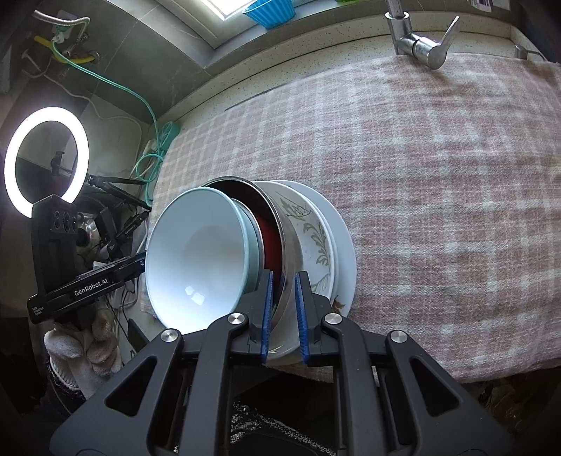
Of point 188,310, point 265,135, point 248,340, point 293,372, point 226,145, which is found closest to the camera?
point 248,340

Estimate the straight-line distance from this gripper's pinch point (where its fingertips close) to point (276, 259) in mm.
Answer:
15

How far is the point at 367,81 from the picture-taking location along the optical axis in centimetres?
24.0

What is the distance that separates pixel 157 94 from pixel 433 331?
794 mm

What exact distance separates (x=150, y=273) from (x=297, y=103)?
294 millimetres

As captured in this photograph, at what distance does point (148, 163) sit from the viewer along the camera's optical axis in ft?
1.831

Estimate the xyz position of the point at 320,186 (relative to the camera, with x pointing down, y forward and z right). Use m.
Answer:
(-0.040, 0.237, 0.044)

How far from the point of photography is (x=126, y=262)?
22.5cm

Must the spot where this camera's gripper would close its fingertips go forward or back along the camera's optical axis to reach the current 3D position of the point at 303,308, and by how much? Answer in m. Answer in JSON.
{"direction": "back", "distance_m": 0.043}

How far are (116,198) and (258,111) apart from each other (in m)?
0.584

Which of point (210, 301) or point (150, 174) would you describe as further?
point (150, 174)

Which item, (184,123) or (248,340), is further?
(184,123)

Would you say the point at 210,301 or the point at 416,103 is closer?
the point at 210,301

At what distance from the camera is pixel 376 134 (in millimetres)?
216

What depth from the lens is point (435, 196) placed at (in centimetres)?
17.1

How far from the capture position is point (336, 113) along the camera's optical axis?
252 millimetres

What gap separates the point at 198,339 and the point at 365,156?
0.226 m

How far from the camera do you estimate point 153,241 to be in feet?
0.526

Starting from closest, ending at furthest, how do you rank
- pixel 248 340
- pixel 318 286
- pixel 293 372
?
1. pixel 248 340
2. pixel 318 286
3. pixel 293 372

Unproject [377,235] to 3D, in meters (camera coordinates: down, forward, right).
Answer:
(0.013, 0.195, 0.093)

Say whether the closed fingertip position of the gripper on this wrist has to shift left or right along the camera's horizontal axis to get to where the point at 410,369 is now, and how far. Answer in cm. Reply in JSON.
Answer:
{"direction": "right", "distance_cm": 3.9}

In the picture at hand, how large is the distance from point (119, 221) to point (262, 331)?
799 millimetres

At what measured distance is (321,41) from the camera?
33.0cm

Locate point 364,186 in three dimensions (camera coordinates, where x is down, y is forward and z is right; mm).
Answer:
(-37, 213, 87)

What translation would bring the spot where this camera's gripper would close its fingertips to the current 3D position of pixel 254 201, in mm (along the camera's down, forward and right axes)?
(-50, 16, -19)

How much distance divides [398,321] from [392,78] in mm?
295

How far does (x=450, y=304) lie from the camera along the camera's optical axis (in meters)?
0.141
